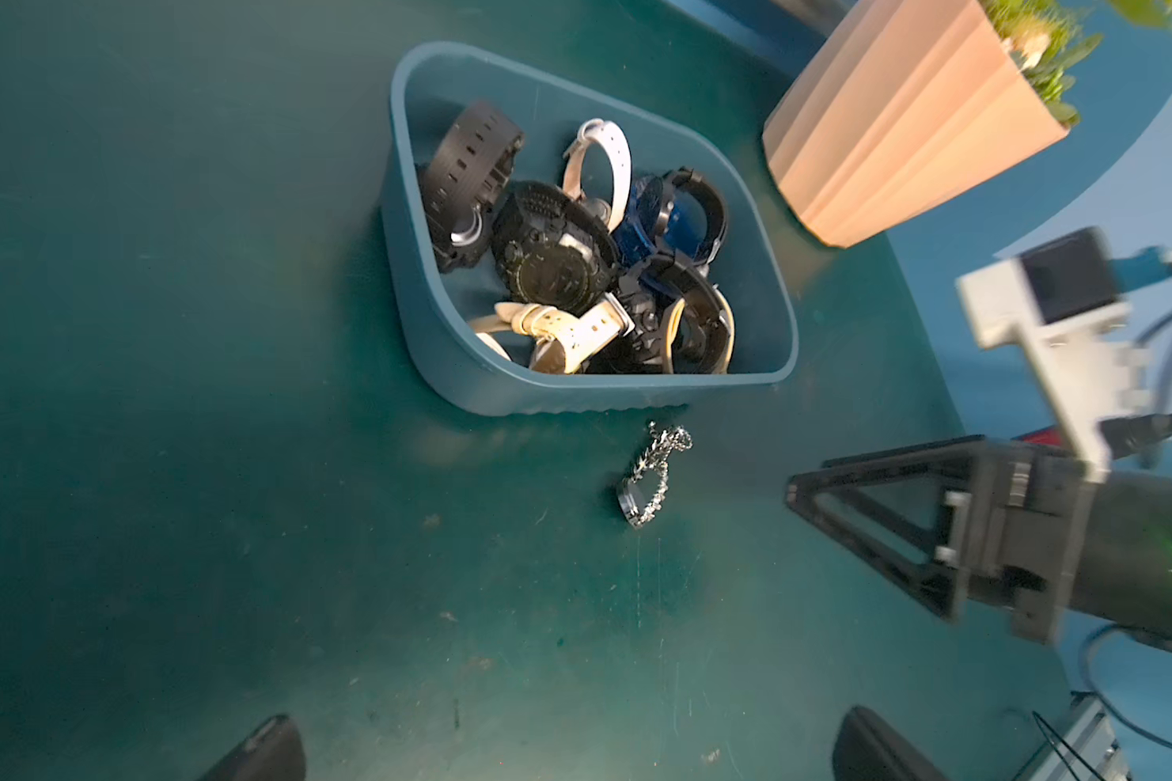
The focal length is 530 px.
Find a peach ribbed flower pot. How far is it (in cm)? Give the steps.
Pixel: (908, 111)
Edges: (844, 20), (945, 199)
Span in the image = sqrt((945 - 844)^2 + (199 - 20)^2) = 206 px
Real span ≈ 17.0 cm
Distance = focal length * real span / span in the image = 530 * 17.0 / 206 = 43.7 cm
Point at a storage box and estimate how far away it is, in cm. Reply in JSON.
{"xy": [445, 74], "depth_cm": 24.2}
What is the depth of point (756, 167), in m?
0.51
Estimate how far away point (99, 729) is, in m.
0.16
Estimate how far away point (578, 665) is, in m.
0.25
